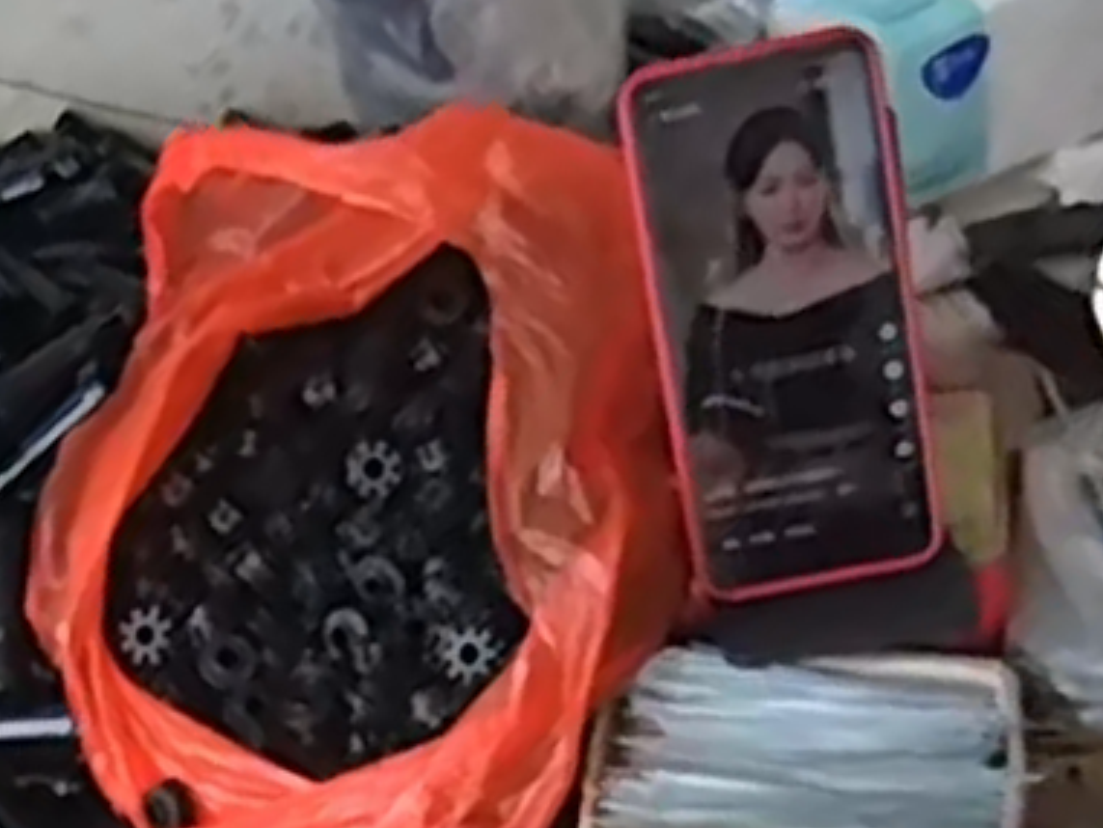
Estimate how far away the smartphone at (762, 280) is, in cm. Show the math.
Edges: (744, 45), (832, 585)
Actual span parallel to the image plane ≈ 16.7 cm
Apparent span = √((832 − 744)² + (585 − 45)²) = 547 px
Focal length ≈ 1790 px
Distance = focal length × actual span / apparent span = 1790 × 16.7 / 547 = 54.6 cm
